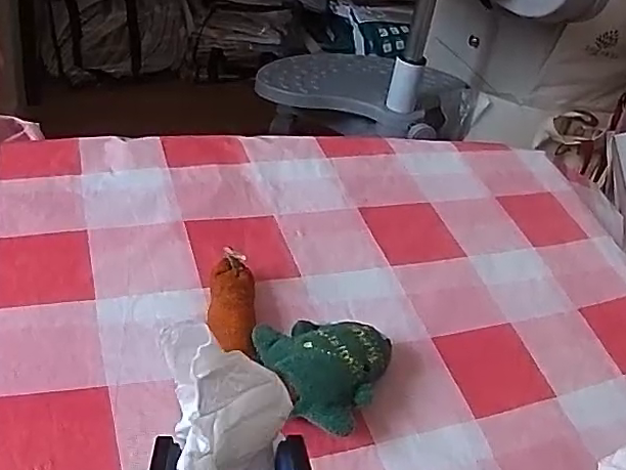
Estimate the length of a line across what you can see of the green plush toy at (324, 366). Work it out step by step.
Actual size ~ 6.1 cm
Edge pixels: (252, 332), (373, 390)
Apparent size = sqrt((373 - 252)**2 + (390 - 332)**2) = 134 px
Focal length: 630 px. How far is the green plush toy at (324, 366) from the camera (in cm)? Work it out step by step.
Depth = focal length * actual size / apparent size = 630 * 6.1 / 134 = 28.7 cm
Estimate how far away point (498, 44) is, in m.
1.001
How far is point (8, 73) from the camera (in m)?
1.137
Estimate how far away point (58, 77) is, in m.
1.322
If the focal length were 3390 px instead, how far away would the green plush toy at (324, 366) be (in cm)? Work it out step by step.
Depth = focal length * actual size / apparent size = 3390 * 6.1 / 134 = 154.3 cm
